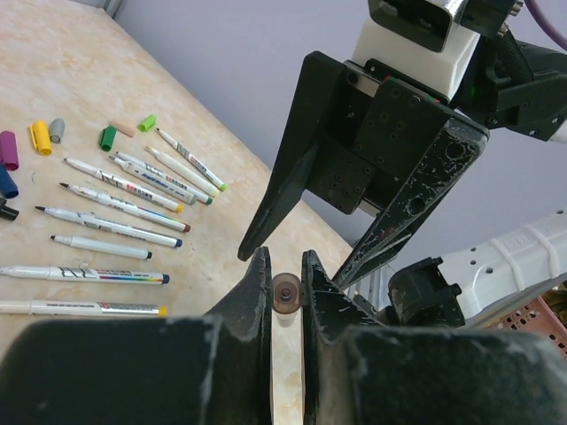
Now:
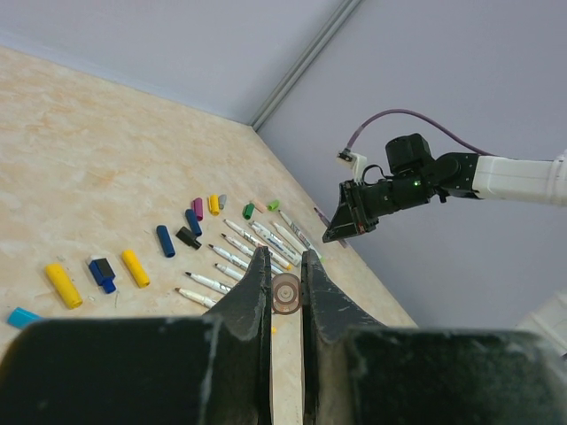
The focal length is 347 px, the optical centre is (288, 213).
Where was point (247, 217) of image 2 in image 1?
[106, 148]
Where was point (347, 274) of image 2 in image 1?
[258, 196]
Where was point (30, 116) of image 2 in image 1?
out of view
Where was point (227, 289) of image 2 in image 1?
[76, 273]
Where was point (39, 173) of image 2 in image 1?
out of view
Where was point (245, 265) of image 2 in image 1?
[107, 224]
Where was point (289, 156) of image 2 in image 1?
[166, 50]
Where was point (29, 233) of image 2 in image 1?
out of view
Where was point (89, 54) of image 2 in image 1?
out of view
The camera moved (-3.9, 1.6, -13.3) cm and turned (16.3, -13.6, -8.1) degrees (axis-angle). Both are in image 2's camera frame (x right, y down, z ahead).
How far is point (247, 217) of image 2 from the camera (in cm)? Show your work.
Same point in image 1: (106, 148)
Lens distortion: small
Corrected for the turn = (106, 148) rotated by (-16.3, 13.6, 8.1) degrees = (206, 232)
Parallax in x = 206 - 247 = -41 px
Pixels from centre = 206 - 288 = -82 px
Depth = (focal length * move right - pixels from centre * move ahead) / parallax = (347 * (-3.9) - (-82) * (-13.3)) / (-41) = (-1353.3 - 1090.6) / (-41) = -2443.9 / (-41) = 59.6 cm
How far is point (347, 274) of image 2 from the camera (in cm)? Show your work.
Same point in image 1: (258, 196)
Lens distortion: small
Corrected for the turn = (258, 196) rotated by (-16.3, 13.6, 8.1) degrees = (337, 298)
Parallax in y = 298 - 274 = 24 px
Pixels from centre = 298 - 213 = 85 px
Depth = (focal length * move down - pixels from centre * move ahead) / parallax = (347 * 1.6 - 85 * (-13.3)) / 24 = (555.2 - (-1130.5)) / 24 = 1685.7 / 24 = 70.2 cm
